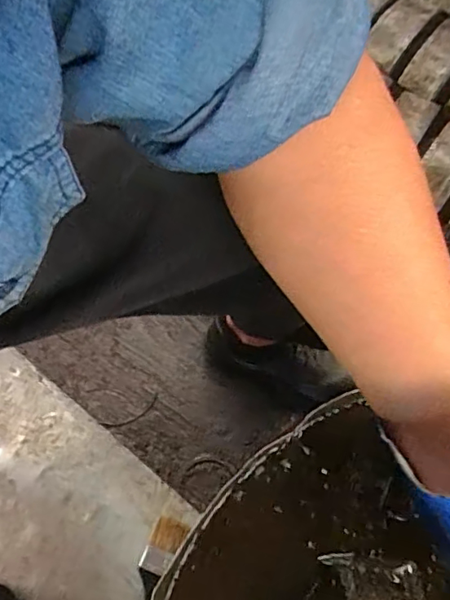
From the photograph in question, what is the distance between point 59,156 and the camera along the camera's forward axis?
0.793 feet

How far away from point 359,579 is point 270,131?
320mm

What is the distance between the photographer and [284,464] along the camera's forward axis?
48.5 cm

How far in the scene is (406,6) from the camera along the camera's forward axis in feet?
2.988

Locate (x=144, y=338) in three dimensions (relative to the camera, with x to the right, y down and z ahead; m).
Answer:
(-0.129, 0.067, 0.866)

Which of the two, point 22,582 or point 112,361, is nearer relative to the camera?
point 22,582

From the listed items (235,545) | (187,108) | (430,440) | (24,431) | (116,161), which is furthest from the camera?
(24,431)

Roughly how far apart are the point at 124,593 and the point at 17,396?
32.8cm

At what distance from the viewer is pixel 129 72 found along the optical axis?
8.20 inches

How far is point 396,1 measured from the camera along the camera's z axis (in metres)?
0.908

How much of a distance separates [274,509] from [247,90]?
36.5 centimetres

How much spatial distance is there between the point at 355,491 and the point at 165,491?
1.200 ft

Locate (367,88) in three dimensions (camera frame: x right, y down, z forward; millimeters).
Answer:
(64, -94, 261)

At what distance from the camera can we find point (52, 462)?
0.779 metres

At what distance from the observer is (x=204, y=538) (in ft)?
1.519

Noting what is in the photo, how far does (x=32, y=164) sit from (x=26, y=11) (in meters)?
0.068

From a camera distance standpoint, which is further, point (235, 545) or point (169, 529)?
point (169, 529)

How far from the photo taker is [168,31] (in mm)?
208

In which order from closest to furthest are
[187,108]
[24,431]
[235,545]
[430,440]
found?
[187,108] < [430,440] < [235,545] < [24,431]

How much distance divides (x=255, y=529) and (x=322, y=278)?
283mm

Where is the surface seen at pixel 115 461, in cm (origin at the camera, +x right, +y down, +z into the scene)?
(-16.0, 23.8, 77.4)

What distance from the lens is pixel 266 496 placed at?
47.6cm

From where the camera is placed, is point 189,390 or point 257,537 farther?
point 189,390
